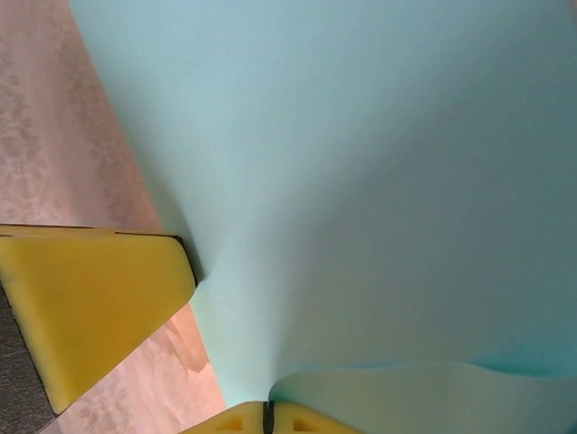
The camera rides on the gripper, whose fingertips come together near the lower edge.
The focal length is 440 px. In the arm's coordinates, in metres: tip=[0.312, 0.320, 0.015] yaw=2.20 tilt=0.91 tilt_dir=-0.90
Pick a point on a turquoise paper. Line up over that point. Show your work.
Turquoise paper: pixel (384, 166)
Going straight down, the gripper lands at: (285, 416)
Error right in the image: about 0.017 m
Error up in the image: about 0.059 m
Image right, in the arm's axes = (cos(yaw), sin(yaw)) = (cos(2.20), sin(2.20)) = (-0.589, 0.808)
Image up, in the arm's axes = (-sin(yaw), cos(yaw)) = (-0.808, -0.589)
Move = error right * image right + error up * image up = 0.017 * (-0.589, 0.808) + 0.059 * (-0.808, -0.589) = (-0.058, -0.021) m
Goal = tip + move = (0.312, 0.320) + (-0.058, -0.021) = (0.254, 0.299) m
Length of the move = sqrt((-0.058)^2 + (-0.021)^2) = 0.062 m
Lined up already (within 0.02 m)? 0.062 >= 0.02, so no
